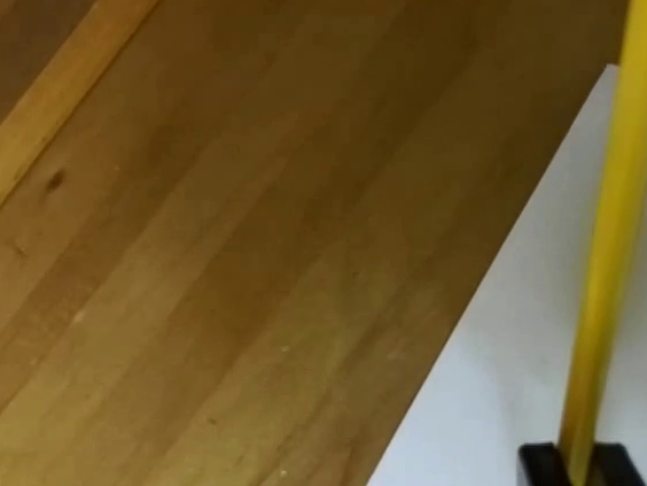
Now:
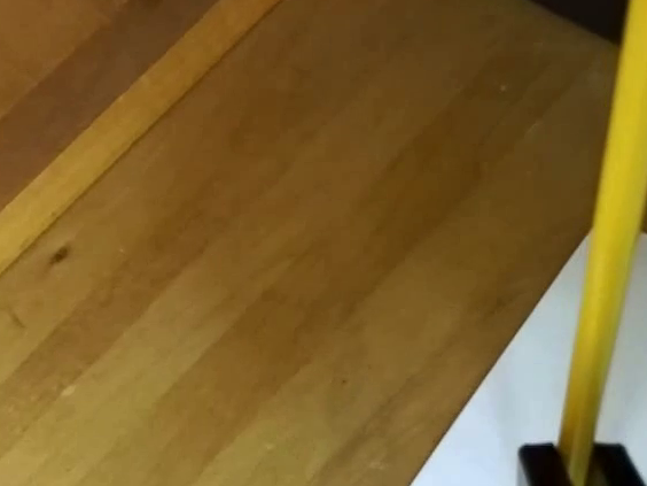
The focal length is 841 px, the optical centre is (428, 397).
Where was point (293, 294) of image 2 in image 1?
[293, 190]
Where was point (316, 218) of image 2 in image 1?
[309, 109]
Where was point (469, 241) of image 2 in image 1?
[472, 111]
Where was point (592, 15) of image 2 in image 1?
out of view
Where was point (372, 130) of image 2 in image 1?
[359, 8]
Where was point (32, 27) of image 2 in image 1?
out of view
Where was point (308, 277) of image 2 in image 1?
[307, 171]
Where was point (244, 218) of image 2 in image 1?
[236, 119]
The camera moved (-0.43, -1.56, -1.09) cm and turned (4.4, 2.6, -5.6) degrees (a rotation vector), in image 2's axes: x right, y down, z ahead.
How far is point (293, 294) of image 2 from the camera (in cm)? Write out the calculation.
Match in image 1: (293, 190)
Lens distortion: small
With the camera's turn undone = (293, 190) rotated by (-4.4, -2.6, 5.6) degrees = (274, 242)
Shift in y = 242 − 294 = -52 px
Pixels from centre = 242 − 397 = -155 px
Depth = (focal length × move down − pixels from centre × move ahead) ÷ shift = (841 × (-1.56) − (-155) × (-1.09)) ÷ (-52) = (-1311.96 − 168.95) ÷ (-52) = -1480.91 ÷ (-52) = 28.5 cm
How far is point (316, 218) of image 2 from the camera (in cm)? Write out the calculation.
Match in image 1: (309, 109)
Lens distortion: small
With the camera's turn undone = (309, 109) rotated by (-4.4, -2.6, 5.6) degrees = (298, 166)
Shift in y = 166 − 218 = -52 px
Pixels from centre = 166 − 397 = -231 px
Depth = (focal length × move down − pixels from centre × move ahead) ÷ shift = (841 × (-1.56) − (-231) × (-1.09)) ÷ (-52) = (-1311.96 − 251.79) ÷ (-52) = -1563.75 ÷ (-52) = 30.1 cm
